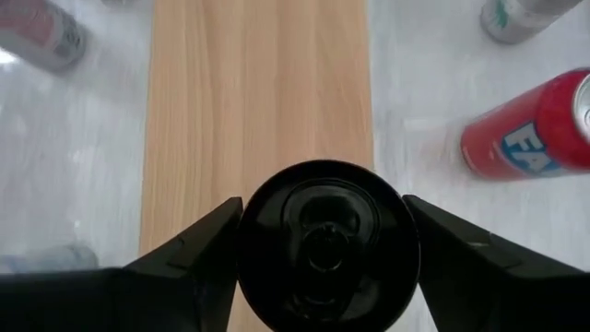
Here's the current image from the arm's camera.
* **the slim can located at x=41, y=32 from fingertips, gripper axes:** 244 mm left, 74 mm up, 201 mm forward
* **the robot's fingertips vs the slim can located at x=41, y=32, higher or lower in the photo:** lower
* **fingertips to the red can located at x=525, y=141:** 167 mm
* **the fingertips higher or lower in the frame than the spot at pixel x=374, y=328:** higher
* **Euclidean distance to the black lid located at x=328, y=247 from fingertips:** 21 mm
